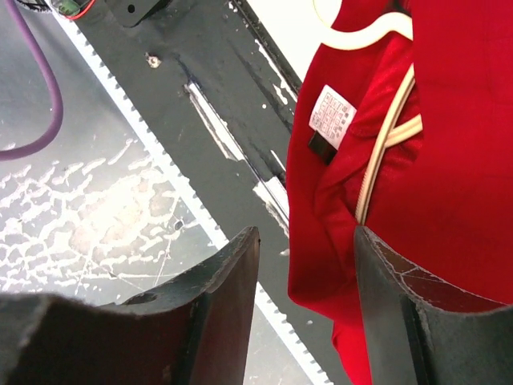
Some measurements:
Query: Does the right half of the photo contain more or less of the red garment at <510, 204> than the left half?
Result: more
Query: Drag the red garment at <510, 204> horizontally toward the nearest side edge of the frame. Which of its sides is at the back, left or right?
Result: left
